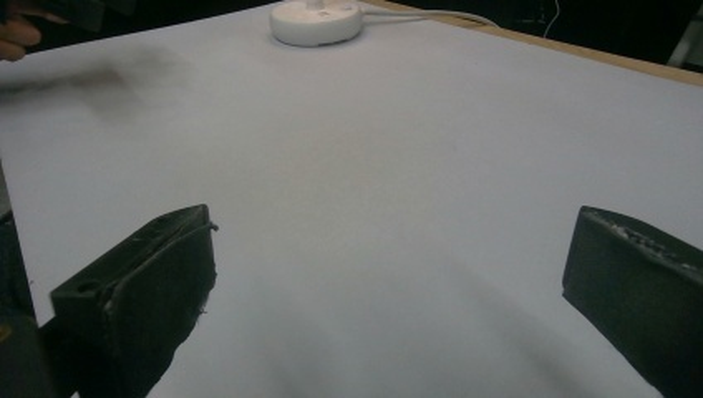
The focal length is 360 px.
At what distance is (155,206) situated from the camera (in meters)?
0.226

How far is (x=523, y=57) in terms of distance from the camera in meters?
0.390

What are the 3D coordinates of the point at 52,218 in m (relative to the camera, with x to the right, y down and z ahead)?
(-0.185, 0.012, 0.221)

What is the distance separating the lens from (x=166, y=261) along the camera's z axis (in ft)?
0.227

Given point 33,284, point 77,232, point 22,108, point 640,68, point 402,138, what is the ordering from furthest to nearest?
point 640,68
point 22,108
point 402,138
point 77,232
point 33,284

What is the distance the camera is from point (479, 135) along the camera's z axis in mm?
277

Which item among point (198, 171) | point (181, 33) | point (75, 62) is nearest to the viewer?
point (198, 171)

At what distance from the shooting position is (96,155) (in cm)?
27.2

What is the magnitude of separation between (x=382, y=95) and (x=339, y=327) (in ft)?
0.759

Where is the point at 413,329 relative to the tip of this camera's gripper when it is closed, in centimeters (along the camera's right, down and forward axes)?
(1.9, 5.1, 4.7)

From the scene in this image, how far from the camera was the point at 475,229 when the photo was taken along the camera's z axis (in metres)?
0.203

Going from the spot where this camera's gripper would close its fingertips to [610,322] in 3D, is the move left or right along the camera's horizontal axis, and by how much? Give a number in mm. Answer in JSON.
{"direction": "right", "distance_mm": 47}

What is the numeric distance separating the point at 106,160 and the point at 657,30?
5.846ft

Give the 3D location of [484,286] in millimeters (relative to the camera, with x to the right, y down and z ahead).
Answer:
(65, 42, 174)

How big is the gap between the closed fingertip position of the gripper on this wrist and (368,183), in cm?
12.6

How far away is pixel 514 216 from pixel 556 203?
3.1cm

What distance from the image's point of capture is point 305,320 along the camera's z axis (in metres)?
0.163

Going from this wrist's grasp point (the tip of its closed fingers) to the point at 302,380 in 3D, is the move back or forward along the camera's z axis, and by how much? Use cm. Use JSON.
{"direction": "forward", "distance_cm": 3.1}

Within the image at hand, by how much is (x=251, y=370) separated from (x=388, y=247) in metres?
0.089

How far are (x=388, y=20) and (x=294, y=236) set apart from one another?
41.7 cm

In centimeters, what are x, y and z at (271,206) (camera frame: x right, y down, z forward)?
(-4.9, 0.5, 22.2)

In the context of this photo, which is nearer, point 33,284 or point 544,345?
point 544,345

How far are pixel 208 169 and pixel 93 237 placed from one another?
0.079 m

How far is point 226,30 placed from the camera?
1.615 feet

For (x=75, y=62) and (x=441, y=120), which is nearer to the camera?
(x=441, y=120)

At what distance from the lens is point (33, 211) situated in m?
0.226

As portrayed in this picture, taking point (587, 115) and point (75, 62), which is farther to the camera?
point (75, 62)
